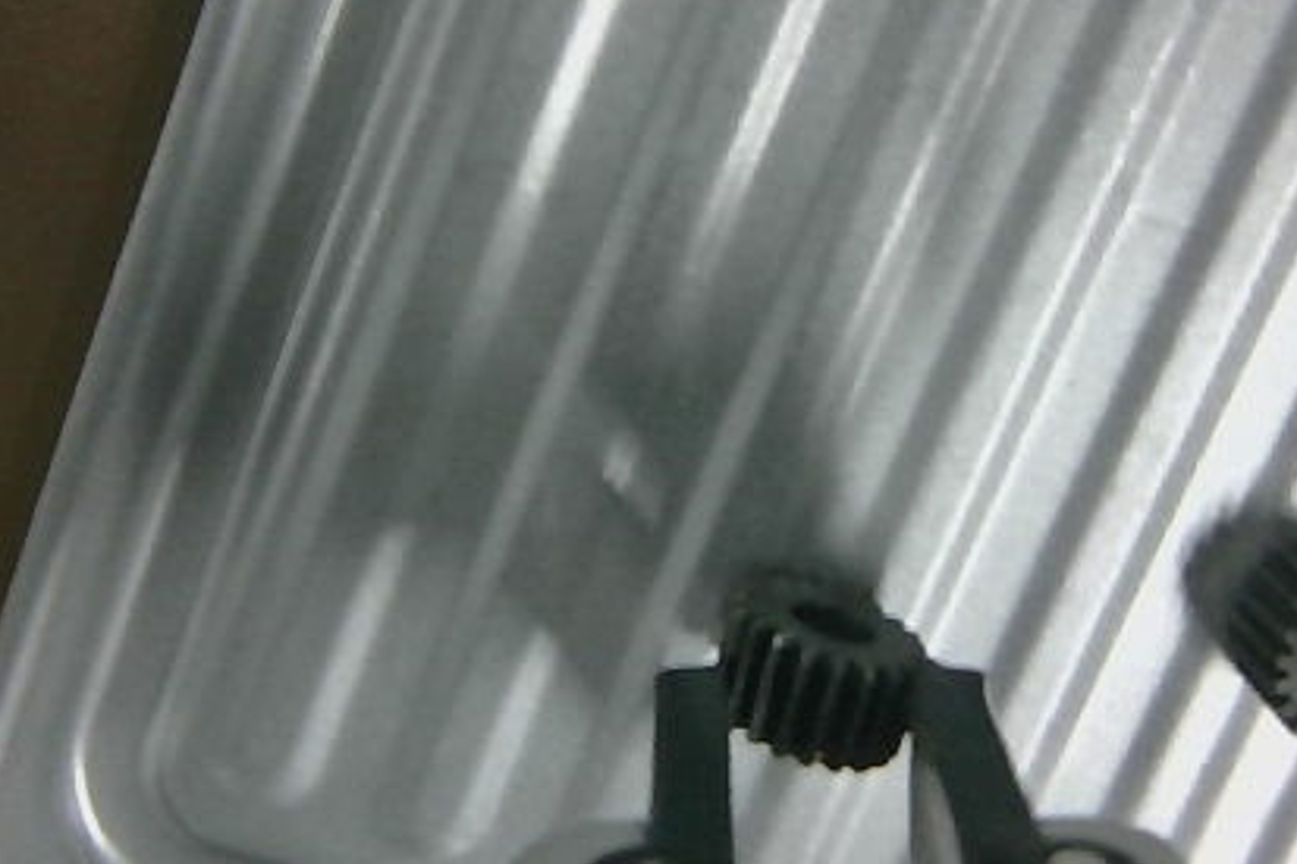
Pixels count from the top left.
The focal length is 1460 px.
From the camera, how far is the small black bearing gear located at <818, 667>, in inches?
5.8 inches
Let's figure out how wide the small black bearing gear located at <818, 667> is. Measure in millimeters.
19 millimeters
